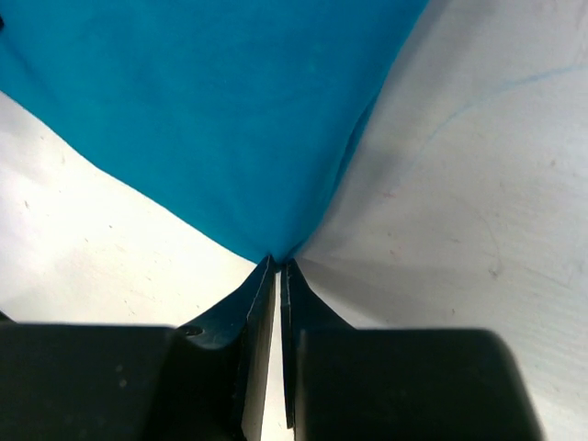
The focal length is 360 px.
- Give me the range from the camera to the cloth at pixel (221, 119). Answer in centimetres.
= 13.3
- Give me the difference in range between the spot at (26, 38) and the spot at (394, 228), the first being farther. Answer in centimetres.
= 4.9
- Figure out whether the spot at (566, 16) or the spot at (243, 99) is nearer the camera.
= spot at (566, 16)
